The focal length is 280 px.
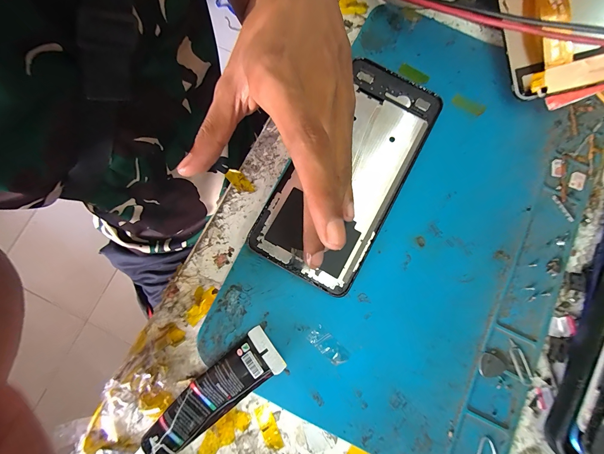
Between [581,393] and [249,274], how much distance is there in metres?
0.20

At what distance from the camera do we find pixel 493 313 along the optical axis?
0.591 ft

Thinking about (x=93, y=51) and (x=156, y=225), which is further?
(x=156, y=225)

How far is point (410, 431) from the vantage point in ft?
0.55

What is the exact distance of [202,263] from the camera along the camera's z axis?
18.5cm

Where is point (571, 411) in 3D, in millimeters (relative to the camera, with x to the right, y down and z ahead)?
(147, 101, 153)

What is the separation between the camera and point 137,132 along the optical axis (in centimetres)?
27.1

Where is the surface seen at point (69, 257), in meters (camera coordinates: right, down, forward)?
(-0.951, 0.125, 1.144)

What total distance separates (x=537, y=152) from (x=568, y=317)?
0.374 feet

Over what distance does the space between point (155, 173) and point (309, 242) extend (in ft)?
0.79

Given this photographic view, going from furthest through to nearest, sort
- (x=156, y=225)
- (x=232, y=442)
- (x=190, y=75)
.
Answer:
(x=156, y=225), (x=190, y=75), (x=232, y=442)

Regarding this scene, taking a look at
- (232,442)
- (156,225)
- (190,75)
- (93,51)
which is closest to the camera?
(232,442)

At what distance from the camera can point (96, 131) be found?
9.23 inches

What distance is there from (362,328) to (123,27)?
26.3 centimetres

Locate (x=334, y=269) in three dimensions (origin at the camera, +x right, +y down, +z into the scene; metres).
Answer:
(0.021, 0.027, 0.180)

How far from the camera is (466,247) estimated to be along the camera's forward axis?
0.614ft

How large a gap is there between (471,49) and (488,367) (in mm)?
230

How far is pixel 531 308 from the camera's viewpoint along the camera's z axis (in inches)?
7.12

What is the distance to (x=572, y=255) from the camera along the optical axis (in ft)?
0.62

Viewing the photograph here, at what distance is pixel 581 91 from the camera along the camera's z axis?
183mm

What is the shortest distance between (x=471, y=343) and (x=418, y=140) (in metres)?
0.14

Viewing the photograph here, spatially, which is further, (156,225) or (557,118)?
(156,225)

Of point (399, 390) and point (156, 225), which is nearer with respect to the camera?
point (399, 390)
